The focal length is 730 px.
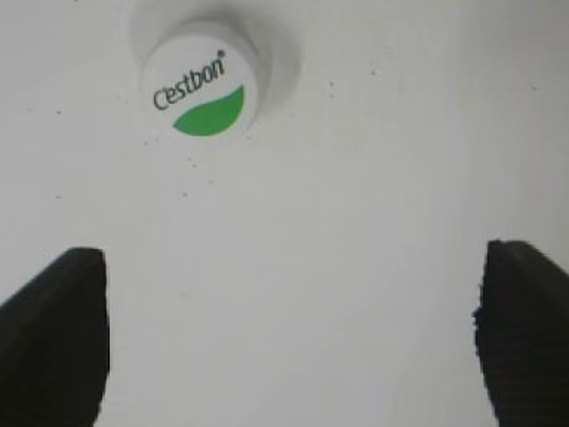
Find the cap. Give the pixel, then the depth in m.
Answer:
(205,85), 0.173 m

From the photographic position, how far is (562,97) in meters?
0.17

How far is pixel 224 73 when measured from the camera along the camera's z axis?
171 millimetres

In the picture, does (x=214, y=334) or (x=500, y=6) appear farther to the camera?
(x=214, y=334)

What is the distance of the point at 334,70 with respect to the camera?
0.582ft

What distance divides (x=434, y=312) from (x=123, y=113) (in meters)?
0.10

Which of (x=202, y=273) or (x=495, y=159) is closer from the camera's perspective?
(x=495, y=159)

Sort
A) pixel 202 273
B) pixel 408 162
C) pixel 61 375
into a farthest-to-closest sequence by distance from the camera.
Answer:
pixel 202 273 > pixel 408 162 > pixel 61 375

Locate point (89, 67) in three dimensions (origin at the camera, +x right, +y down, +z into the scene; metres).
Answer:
(-0.050, -0.038, 0.186)

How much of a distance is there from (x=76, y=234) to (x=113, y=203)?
1.6 centimetres

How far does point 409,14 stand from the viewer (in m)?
0.17

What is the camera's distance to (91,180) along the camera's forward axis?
203 mm

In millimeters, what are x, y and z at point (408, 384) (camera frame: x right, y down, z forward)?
(37, 50, 220)

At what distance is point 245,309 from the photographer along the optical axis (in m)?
0.22

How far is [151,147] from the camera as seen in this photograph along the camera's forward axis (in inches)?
7.68

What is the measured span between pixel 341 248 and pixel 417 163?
0.03m

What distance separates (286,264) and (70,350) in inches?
4.14

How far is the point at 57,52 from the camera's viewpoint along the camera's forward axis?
7.32 inches
